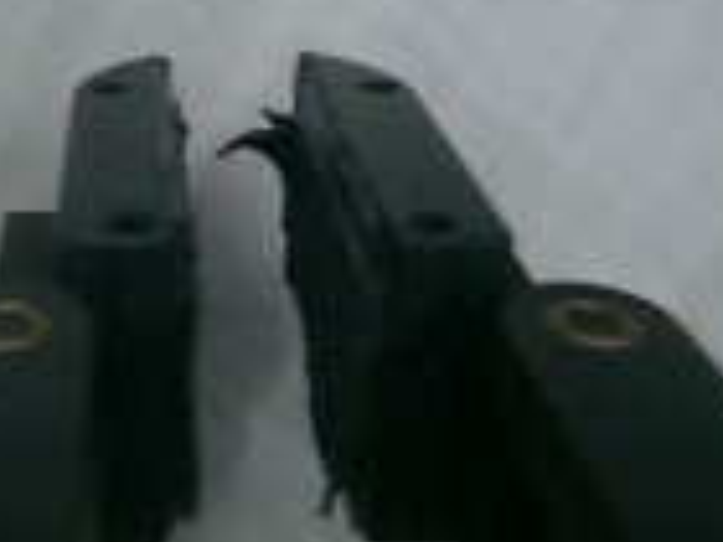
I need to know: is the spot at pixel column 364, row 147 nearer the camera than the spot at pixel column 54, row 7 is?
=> Yep.
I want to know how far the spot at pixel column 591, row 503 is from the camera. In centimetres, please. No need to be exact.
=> 7
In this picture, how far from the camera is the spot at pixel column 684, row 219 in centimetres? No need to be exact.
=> 13
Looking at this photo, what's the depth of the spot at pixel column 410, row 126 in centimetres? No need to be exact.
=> 10
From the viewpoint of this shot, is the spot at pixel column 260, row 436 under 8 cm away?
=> Nope.
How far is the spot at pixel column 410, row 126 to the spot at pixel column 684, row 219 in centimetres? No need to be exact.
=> 5
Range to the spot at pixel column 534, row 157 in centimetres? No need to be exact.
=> 13
